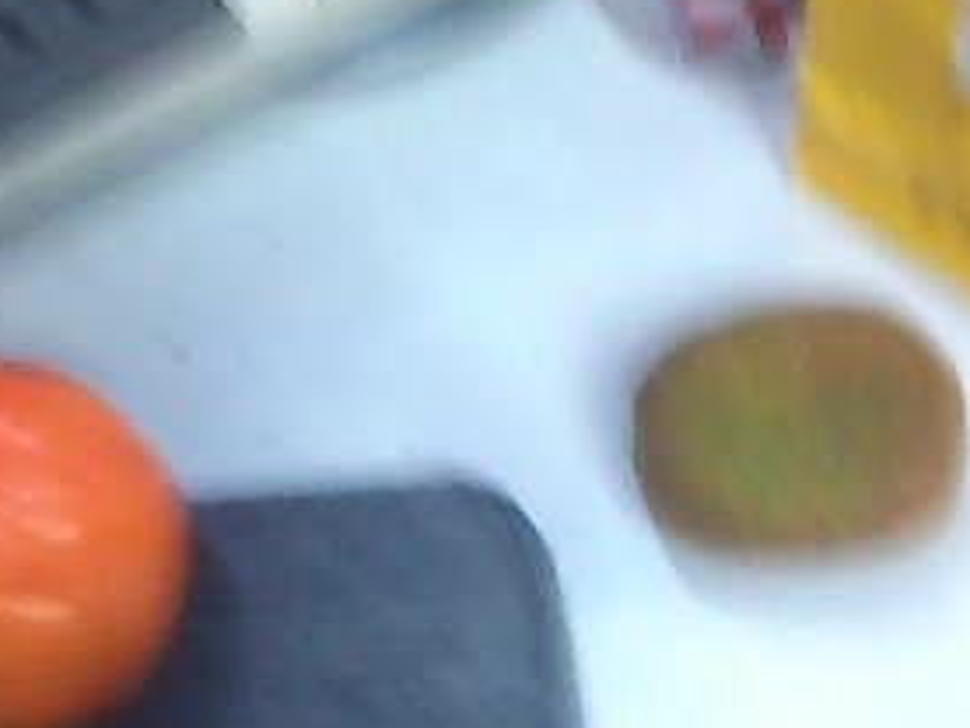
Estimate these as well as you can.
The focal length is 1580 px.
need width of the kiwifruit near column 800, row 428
Close to 6.9cm.
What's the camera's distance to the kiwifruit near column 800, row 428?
Maybe 32.3cm.
